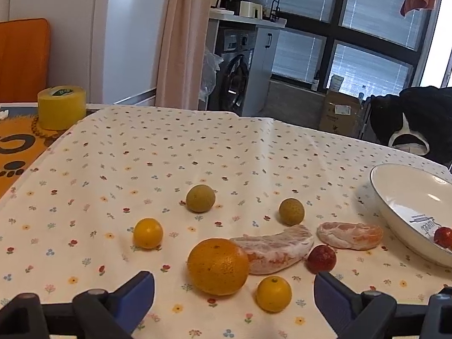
(1) If I'm looking into the lens and want the small red fruit seen at column 323, row 257 moved next to the orange seen at column 218, row 265, do I move it to my right or left? Return JSON.
Solution: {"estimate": "right"}
(2) If this photo were mirrored horizontally, which would appear on the left, the orange seen at column 218, row 265 or the small red fruit seen at column 323, row 257? Return JSON.
Solution: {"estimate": "the small red fruit"}
(3) If someone blew on the white plate seen at column 415, row 201 from the side facing the middle of the photo, which way would it drift in the image, right or left? Return JSON.
Solution: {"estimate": "right"}
